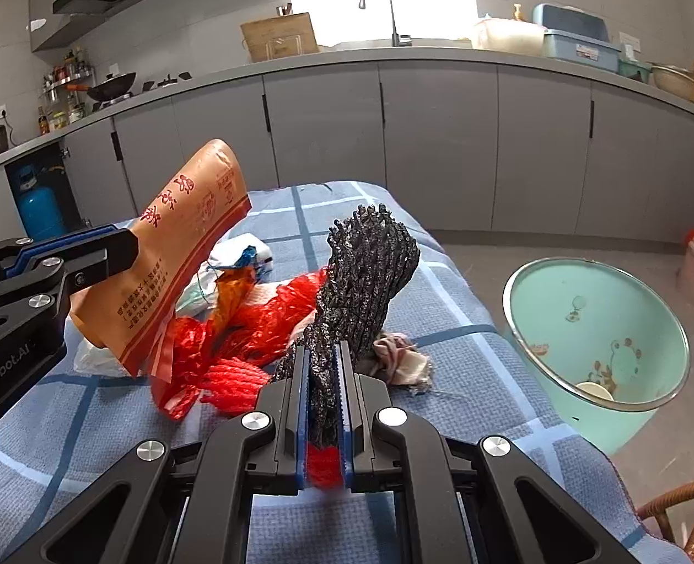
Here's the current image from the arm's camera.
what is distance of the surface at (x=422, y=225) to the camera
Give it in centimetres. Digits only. 131.9
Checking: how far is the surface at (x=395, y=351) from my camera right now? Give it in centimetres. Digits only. 21.6
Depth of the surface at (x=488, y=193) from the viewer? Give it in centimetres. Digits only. 119.7
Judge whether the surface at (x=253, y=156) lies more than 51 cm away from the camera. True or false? True.
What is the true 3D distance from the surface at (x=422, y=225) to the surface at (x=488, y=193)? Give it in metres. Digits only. 0.294
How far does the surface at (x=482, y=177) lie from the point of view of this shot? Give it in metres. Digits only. 1.168
